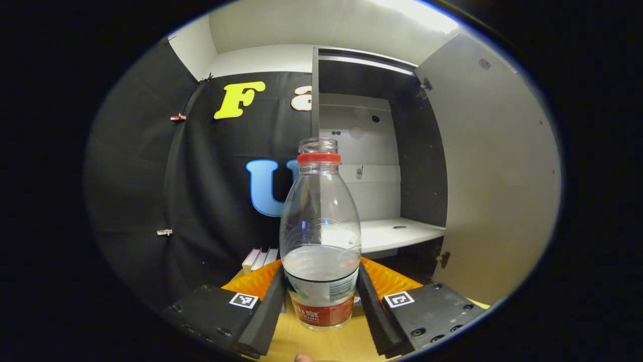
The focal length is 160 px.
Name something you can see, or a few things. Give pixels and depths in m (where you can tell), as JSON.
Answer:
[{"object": "grey door", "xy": [492, 176]}, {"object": "yellow table", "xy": [327, 347]}, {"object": "cabinet", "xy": [397, 233], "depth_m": 0.389}]

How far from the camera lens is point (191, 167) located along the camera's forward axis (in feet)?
2.13

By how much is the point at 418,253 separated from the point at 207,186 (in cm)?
97.5

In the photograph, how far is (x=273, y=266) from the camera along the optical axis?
118 mm

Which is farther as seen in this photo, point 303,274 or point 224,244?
point 224,244

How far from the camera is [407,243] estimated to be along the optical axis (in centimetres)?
31.9

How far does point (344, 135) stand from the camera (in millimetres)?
617

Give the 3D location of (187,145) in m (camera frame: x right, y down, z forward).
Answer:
(-0.737, -0.236, 0.645)

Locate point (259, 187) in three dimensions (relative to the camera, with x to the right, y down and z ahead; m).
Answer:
(-0.277, 0.023, 0.710)

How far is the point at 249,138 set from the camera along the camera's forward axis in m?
0.72

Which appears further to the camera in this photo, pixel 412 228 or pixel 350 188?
pixel 350 188

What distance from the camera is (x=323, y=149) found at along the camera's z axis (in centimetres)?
10.7

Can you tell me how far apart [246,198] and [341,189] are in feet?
2.27

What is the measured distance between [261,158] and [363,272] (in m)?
0.72

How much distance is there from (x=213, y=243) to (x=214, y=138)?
63.0cm

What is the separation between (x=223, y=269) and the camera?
644 mm

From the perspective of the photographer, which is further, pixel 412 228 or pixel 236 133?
pixel 236 133

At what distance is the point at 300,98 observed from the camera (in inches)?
31.21
